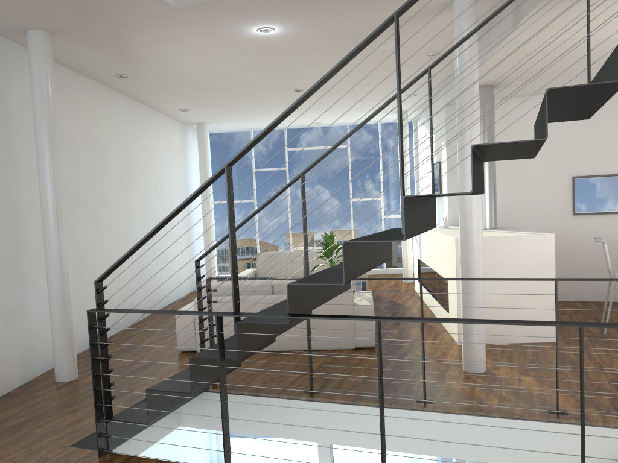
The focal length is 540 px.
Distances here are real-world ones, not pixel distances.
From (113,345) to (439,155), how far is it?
167 inches

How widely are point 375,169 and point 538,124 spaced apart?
6317 mm

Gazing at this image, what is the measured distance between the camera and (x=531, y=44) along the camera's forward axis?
12.3 ft

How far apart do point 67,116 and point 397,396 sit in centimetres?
347

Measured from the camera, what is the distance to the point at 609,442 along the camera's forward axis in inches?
104

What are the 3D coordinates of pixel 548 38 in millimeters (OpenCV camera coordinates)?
(1619, -1404, 3620)

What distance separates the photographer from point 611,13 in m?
3.18

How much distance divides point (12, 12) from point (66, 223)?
1689 mm

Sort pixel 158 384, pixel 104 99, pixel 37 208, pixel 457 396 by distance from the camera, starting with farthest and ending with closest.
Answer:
1. pixel 104 99
2. pixel 37 208
3. pixel 457 396
4. pixel 158 384

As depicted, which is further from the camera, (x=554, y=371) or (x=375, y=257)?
(x=554, y=371)

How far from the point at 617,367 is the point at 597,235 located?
2484 mm

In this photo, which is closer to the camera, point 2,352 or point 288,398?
point 288,398

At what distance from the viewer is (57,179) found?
367 centimetres

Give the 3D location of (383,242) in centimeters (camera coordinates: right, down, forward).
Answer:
(38, -1, 275)

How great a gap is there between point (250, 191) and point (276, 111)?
6.46 ft

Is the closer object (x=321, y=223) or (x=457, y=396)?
(x=457, y=396)

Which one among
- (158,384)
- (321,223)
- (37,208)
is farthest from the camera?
(321,223)

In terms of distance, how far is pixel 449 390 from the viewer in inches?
126

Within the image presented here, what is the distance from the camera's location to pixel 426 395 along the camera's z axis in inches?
124

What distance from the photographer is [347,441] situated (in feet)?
10.3

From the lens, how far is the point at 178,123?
292 inches

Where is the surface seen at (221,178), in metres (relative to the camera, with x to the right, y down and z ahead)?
(-1.42, -1.09, 8.73)

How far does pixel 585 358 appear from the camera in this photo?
3703mm
